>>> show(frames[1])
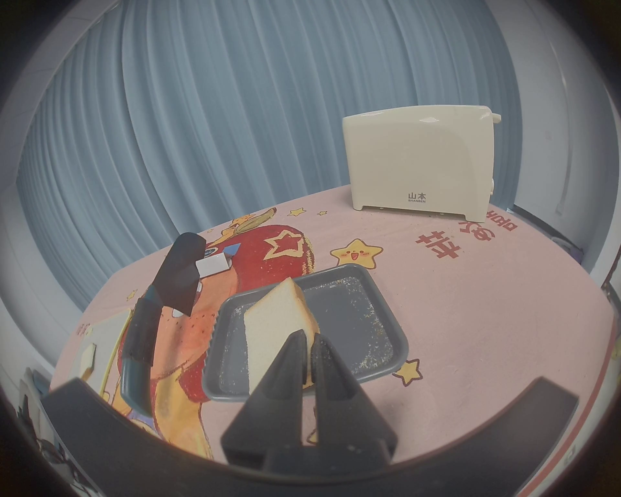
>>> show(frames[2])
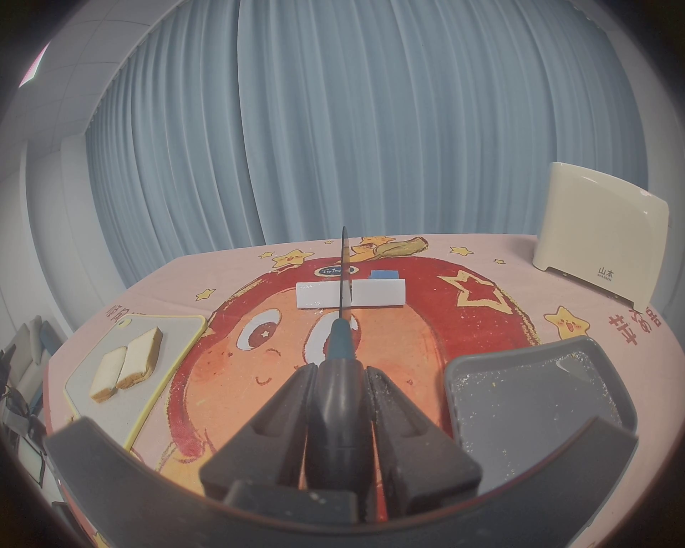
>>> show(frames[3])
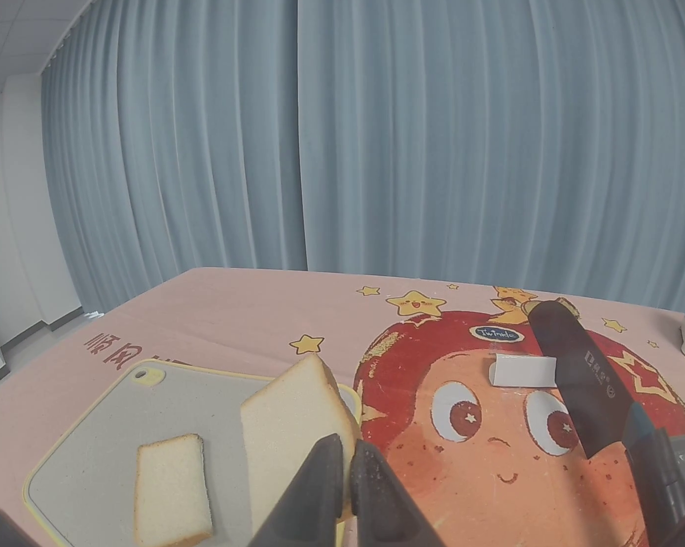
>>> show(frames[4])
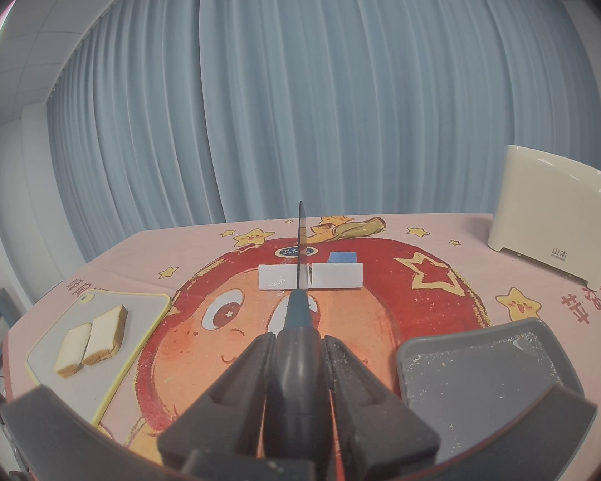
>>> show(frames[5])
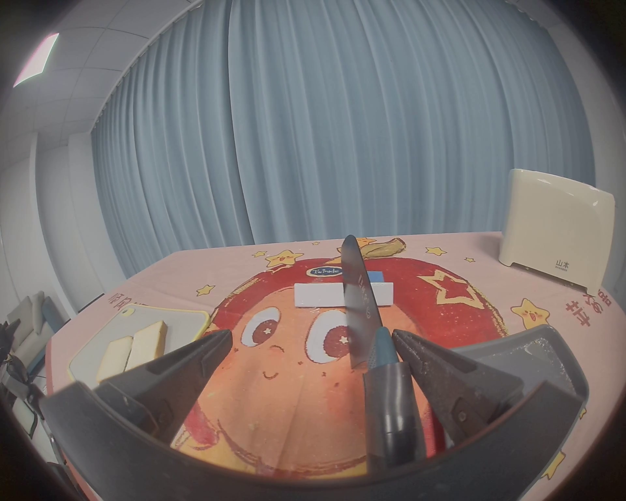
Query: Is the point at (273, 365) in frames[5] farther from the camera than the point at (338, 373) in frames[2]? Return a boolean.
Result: True
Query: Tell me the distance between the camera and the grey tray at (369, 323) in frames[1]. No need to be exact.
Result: ~124 millimeters.
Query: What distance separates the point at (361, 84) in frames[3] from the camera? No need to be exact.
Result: ~765 millimeters.
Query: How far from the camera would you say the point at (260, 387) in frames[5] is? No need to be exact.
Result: ~113 millimeters.
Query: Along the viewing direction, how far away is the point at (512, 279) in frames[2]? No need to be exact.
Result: ~191 millimeters.
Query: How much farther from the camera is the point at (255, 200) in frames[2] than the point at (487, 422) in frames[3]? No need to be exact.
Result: 749 millimeters.
